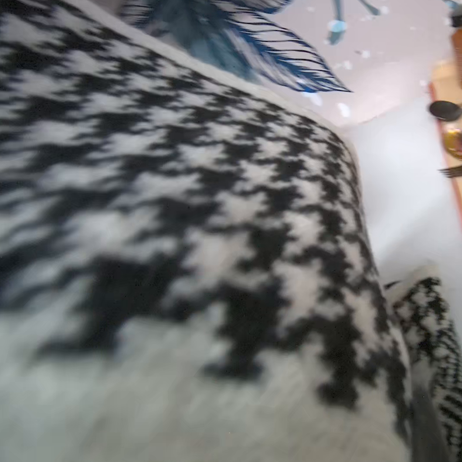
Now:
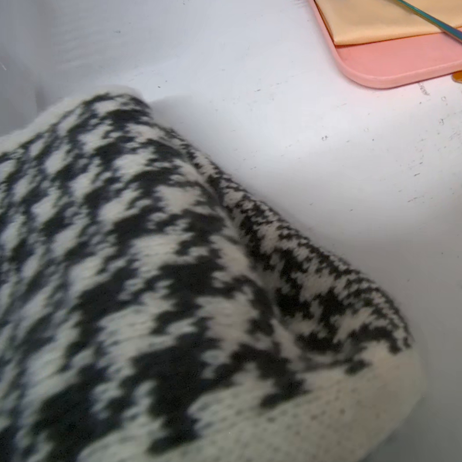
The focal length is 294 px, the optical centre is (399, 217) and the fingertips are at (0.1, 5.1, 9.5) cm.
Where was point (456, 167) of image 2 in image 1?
out of view
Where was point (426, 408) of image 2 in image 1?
out of view
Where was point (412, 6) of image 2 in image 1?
out of view
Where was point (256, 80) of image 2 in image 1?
[409, 246]
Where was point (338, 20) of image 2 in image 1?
out of view
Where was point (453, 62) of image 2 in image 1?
out of view
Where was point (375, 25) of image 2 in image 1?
out of view
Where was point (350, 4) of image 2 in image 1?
out of view
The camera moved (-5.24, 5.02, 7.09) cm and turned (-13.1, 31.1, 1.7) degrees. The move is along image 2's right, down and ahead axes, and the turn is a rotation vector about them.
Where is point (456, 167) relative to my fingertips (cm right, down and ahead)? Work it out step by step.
Same point in image 1: out of view, so can't triangulate
Depth by eye ≈ 19.2 cm
Right of the camera ≈ 3.7 cm
Down from the camera ≈ -3.1 cm
From the fingertips = (right, down, depth) − fingertips = (3.7, -3.1, 19.2) − (0.1, 5.1, 9.5) = (3.6, -8.2, 9.7) cm
If I closed now, would that point be between the fingertips? no
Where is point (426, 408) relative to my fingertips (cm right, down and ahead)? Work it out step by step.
Same point in image 1: out of view, so can't triangulate
Depth by eye ≈ 13.2 cm
Right of the camera ≈ 1.2 cm
Down from the camera ≈ 8.0 cm
From the fingertips = (right, down, depth) − fingertips = (1.2, 8.0, 13.2) − (0.1, 5.1, 9.5) = (1.1, 2.9, 3.7) cm
If I closed now, would that point be between the fingertips? no
